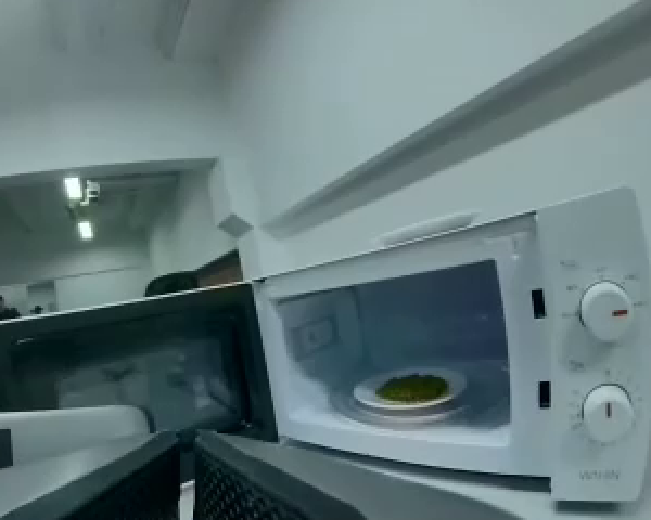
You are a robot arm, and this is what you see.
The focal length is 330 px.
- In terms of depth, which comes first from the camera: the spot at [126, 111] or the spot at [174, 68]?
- Going with the spot at [126, 111].
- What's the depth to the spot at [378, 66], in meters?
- About 1.47 m from the camera.
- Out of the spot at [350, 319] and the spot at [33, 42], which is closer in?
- The spot at [350, 319] is the nearer one.
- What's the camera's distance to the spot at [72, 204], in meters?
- I'd say 3.57 m.
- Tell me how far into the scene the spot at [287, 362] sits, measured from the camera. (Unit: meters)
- 0.47 m from the camera.
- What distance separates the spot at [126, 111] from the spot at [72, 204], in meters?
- That's roughly 2.46 m.
